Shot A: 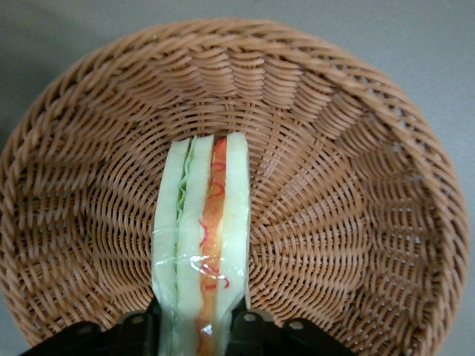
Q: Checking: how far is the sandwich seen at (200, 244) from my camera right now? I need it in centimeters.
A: roughly 13.7 centimeters
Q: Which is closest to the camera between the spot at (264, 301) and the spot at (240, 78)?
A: the spot at (240, 78)
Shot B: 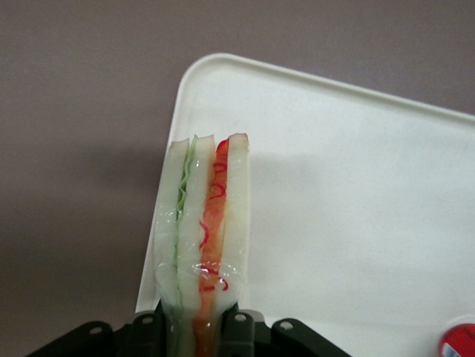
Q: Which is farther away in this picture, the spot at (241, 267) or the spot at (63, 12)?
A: the spot at (63, 12)
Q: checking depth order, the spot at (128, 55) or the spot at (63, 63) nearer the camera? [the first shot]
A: the spot at (128, 55)
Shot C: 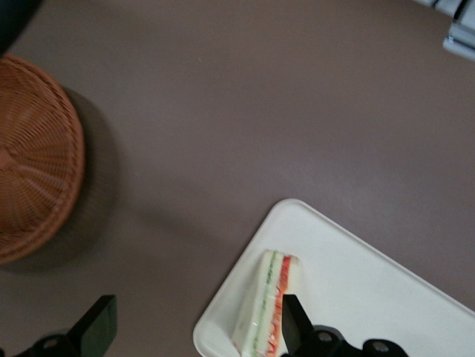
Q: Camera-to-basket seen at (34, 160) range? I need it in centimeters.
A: roughly 42.1 centimeters
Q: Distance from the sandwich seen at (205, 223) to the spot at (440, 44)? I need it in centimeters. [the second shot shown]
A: roughly 22.9 centimeters
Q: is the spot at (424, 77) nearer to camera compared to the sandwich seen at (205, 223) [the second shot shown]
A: nope
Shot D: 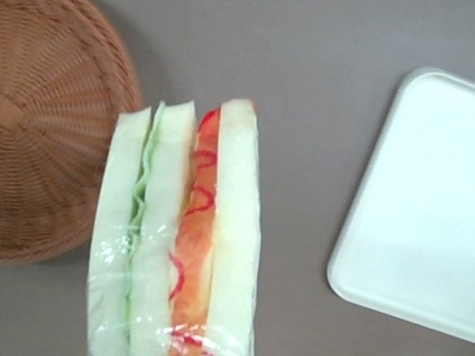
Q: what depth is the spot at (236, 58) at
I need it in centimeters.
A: roughly 52.5 centimeters
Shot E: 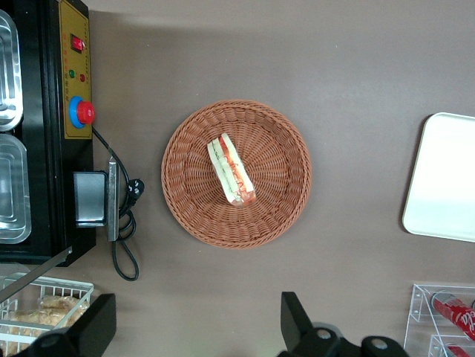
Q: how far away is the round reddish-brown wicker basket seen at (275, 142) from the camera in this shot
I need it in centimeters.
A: roughly 58.8 centimeters
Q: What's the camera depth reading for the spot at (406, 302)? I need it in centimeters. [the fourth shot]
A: roughly 56.5 centimeters
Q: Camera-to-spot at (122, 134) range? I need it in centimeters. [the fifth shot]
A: roughly 59.4 centimeters
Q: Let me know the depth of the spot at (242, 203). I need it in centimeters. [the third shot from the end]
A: roughly 41.9 centimeters
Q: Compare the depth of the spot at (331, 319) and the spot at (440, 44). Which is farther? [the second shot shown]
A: the spot at (331, 319)
